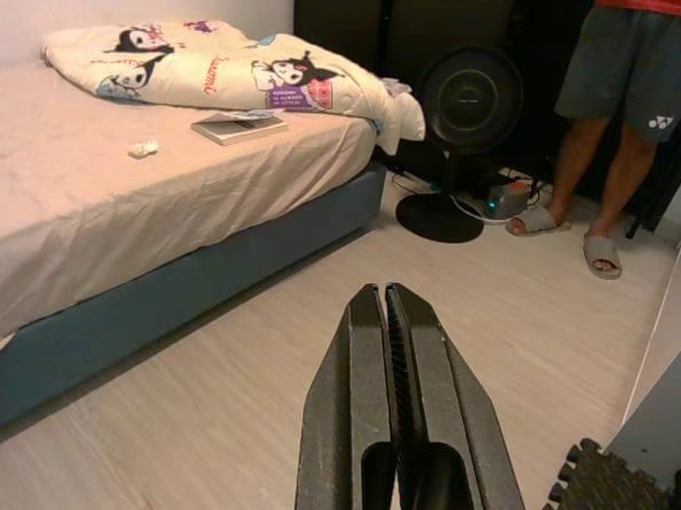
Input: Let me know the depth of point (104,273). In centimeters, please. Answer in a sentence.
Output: Seen from the camera, point (104,273) lies at a depth of 89.1 centimeters.
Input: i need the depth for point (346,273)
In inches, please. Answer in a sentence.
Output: Seen from the camera, point (346,273) lies at a depth of 55.2 inches.
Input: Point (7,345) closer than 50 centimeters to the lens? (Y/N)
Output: N
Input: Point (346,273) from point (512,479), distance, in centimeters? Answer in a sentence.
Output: Point (346,273) and point (512,479) are 133.4 centimeters apart.
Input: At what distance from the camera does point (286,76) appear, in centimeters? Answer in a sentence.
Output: Point (286,76) is at a depth of 125.0 centimeters.
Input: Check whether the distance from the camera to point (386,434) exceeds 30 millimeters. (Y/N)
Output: Y
